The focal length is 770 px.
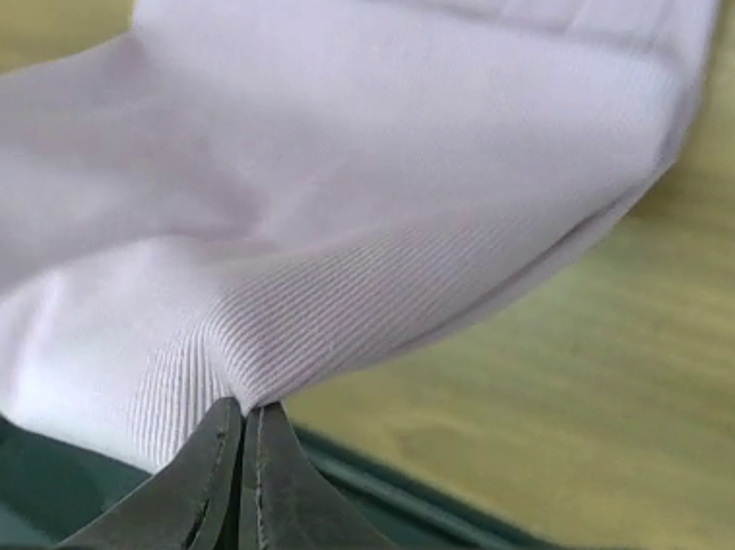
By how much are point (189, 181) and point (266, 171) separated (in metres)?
0.030

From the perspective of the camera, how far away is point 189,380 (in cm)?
14.6

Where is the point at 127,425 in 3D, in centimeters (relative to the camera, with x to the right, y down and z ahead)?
(-4.9, 3.1, 15.2)

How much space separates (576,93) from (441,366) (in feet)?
0.361

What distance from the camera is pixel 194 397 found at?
0.478 feet

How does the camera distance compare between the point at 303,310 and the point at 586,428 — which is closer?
the point at 303,310

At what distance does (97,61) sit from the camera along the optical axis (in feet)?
0.945

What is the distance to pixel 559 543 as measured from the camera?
290 mm

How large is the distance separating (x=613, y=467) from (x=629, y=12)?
5.90 inches

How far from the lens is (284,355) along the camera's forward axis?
0.470 feet

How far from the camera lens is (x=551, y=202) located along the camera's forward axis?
227mm

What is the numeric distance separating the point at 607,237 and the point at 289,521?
0.202 meters

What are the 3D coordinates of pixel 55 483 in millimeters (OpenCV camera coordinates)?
(-180, 120, 419)

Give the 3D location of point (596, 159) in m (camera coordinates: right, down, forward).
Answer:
(0.068, -0.034, 0.242)

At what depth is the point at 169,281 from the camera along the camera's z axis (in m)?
0.157

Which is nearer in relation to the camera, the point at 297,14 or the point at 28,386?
the point at 28,386

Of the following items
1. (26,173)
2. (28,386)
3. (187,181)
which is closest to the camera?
(28,386)

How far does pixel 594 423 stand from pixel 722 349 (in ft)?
0.159

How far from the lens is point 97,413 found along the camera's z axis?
156 millimetres

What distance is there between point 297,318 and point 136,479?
0.274 m

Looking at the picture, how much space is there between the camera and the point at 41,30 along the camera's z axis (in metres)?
0.360

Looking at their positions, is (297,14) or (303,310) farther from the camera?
(297,14)

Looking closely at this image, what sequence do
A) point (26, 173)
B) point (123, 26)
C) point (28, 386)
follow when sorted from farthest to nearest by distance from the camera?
point (123, 26), point (26, 173), point (28, 386)
